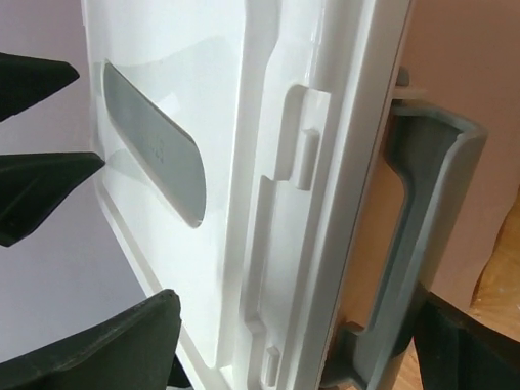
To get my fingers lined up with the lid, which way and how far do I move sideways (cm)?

left 1.4 centimeters

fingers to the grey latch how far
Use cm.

roughly 7.2 centimeters

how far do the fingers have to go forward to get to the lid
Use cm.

roughly 2.6 centimeters

